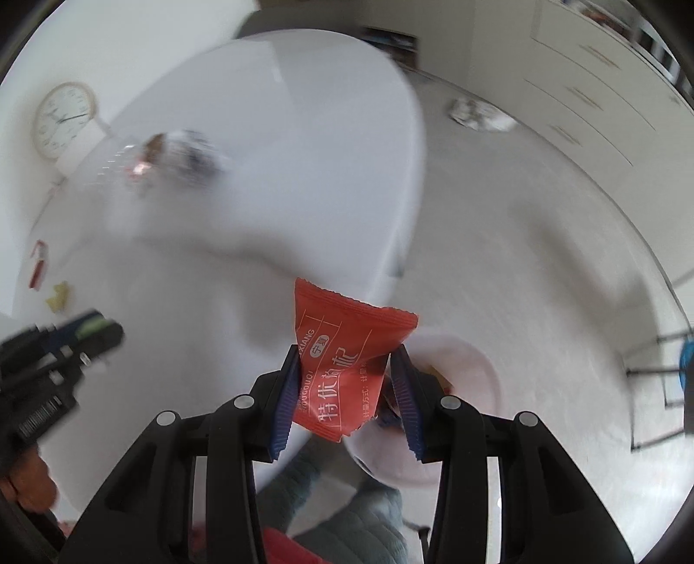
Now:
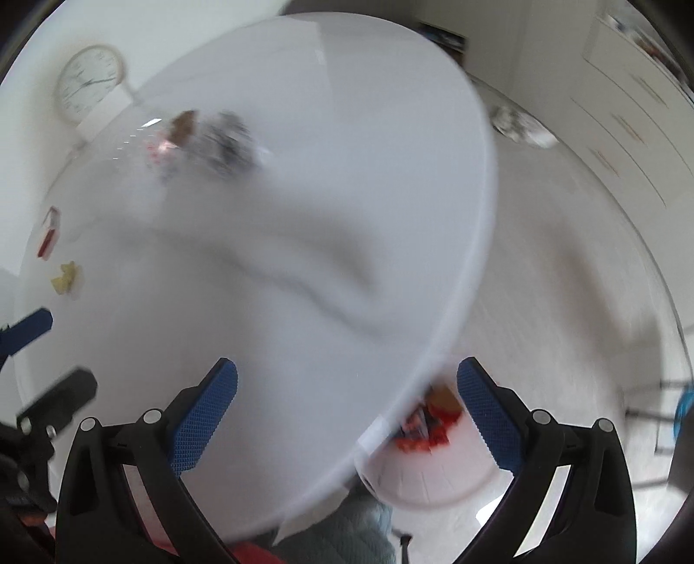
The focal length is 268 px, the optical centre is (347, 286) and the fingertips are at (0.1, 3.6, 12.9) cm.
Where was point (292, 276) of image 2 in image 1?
[258, 262]
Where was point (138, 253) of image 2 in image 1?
[124, 263]
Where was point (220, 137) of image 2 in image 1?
[186, 149]
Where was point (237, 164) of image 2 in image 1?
[202, 171]
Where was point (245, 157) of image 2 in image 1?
[208, 163]
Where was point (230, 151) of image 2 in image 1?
[195, 160]
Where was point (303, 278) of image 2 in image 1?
[267, 262]
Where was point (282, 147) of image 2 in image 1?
[242, 154]
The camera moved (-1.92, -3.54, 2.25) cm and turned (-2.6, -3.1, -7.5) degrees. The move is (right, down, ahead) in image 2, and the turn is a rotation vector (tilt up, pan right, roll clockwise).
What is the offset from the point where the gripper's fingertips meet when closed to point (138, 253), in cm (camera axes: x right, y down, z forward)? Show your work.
Same point in image 1: (124, 263)
Lens distortion: too large to triangulate
Depth by eye ≈ 21.4 cm
Right of the camera ≈ -21.7 cm
Down from the camera ≈ -3.4 cm
Offset = (right, down, depth) − fingertips = (-21.7, -3.4, 21.4) − (0.1, 3.6, 12.9) = (-21.8, -7.0, 8.5) cm
Between the fingers? no
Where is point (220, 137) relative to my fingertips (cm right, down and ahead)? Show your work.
Same point in image 1: (186, 149)
Lens distortion: too large to triangulate
Depth by eye ≈ 17.5 cm
Right of the camera ≈ -10.3 cm
Down from the camera ≈ -12.0 cm
Offset = (right, down, depth) − fingertips = (-10.3, -12.0, 17.5) − (0.1, 3.6, 12.9) = (-10.4, -15.6, 4.6) cm
Between the fingers? no
